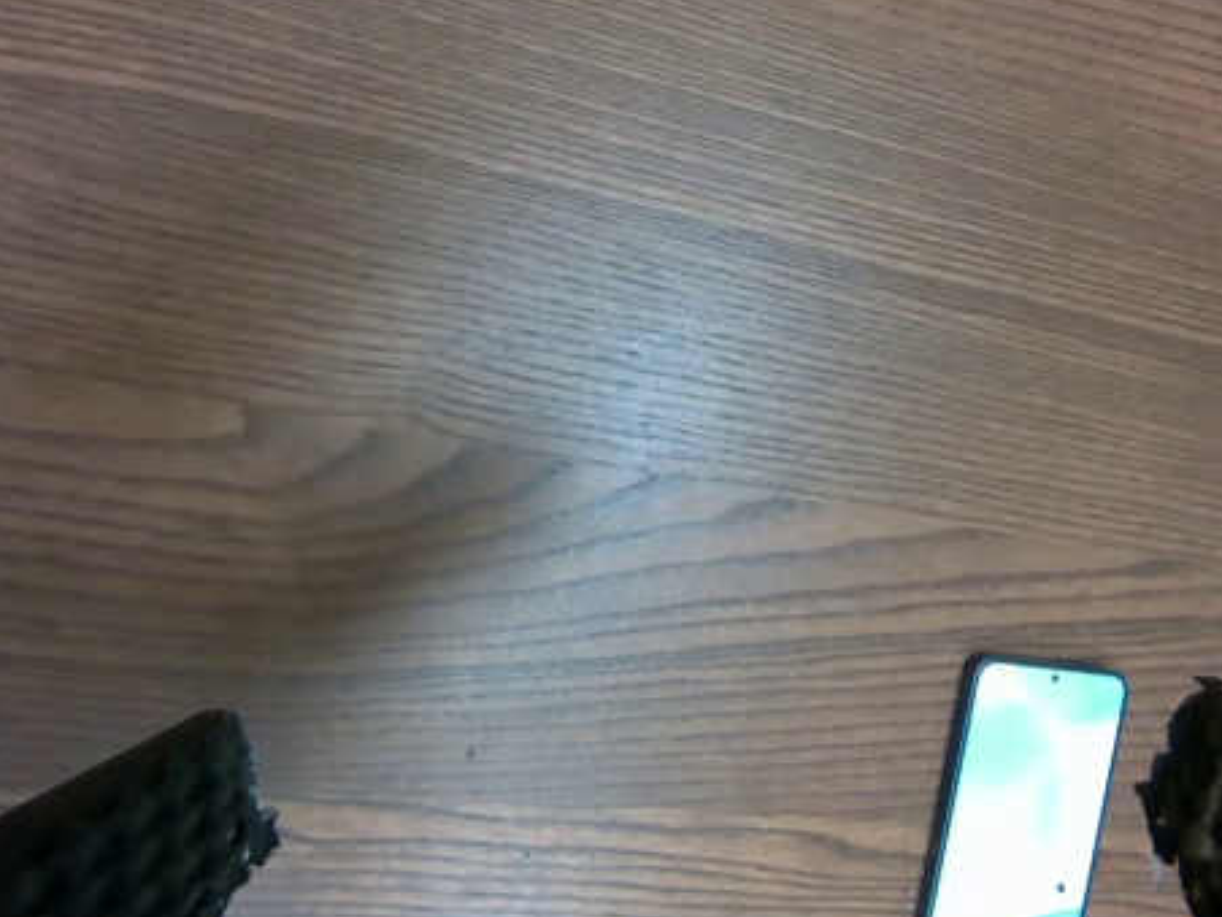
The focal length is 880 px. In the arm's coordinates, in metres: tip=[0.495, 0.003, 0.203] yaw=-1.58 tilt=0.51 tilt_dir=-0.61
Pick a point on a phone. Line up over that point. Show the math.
Phone: at (1039, 720)
Where the gripper would land: (491, 527)
Offset right in the picture ≈ 0.216 m
Offset up in the picture ≈ -0.083 m
Picture right, in the arm's axes = (cos(yaw), sin(yaw)) = (cos(-1.58), sin(-1.58)) = (-0.009, -1.000)
Picture up, in the arm's axes = (-sin(yaw), cos(yaw)) = (1.000, -0.009)
Move = offset right × picture right + offset up × picture up = 0.216 × (-0.009, -1.000) + (-0.083) × (1.000, -0.009) = (-0.085, -0.215) m
Goal = tip + move = (0.495, 0.003) + (-0.085, -0.215) = (0.410, -0.212) m
Length of the move = √((-0.085)² + (-0.215)²) = 0.231 m
Lined up before moving (within 0.02 m)? 0.231 ≥ 0.02, so no
